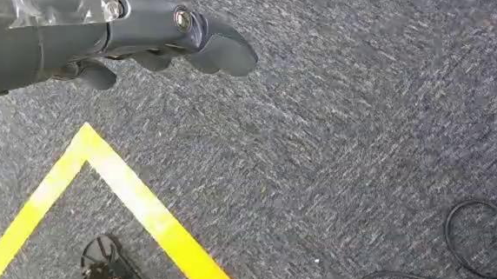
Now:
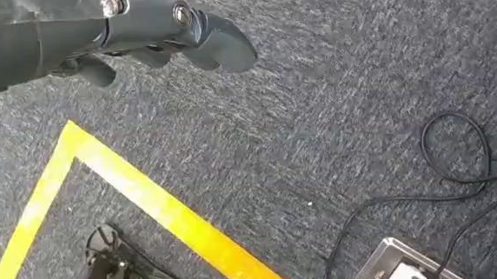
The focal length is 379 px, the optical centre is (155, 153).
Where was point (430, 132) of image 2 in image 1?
[457, 216]
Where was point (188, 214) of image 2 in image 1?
[191, 243]
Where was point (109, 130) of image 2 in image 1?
[125, 142]
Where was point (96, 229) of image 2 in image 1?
[96, 239]
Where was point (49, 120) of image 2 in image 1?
[66, 118]
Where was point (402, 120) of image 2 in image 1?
[430, 197]
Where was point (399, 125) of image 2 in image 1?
[425, 202]
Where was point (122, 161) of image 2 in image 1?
[133, 175]
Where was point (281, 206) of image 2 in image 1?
[287, 256]
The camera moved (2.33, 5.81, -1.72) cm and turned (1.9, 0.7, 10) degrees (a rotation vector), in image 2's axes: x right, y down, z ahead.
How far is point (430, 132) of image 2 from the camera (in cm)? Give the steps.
Same point in image 1: (457, 216)
Lens distortion: small
Without the rotation = (457, 216) rotated by (-1.9, -0.7, -10) degrees = (458, 175)
Parallax in y = 175 − 132 = 43 px
Pixels from centre = 175 − 153 = 22 px
Depth = (focal length × move down − pixels from centre × move ahead) / parallax = (379 × 5.81 − 22 × (-1.72)) / 43 = (2201.99 − (-37.84)) / 43 = 2239.83 / 43 = 52.1 cm
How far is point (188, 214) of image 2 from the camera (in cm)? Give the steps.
Same point in image 1: (191, 243)
Lens distortion: small
Without the rotation = (191, 243) rotated by (-1.9, -0.7, -10) degrees = (203, 249)
Parallax in y = 249 − 214 = 35 px
Pixels from centre = 249 − 153 = 96 px
Depth = (focal length × move down − pixels from centre × move ahead) / parallax = (379 × 5.81 − 96 × (-1.72)) / 35 = (2201.99 − (-165.12)) / 35 = 2367.11 / 35 = 67.6 cm
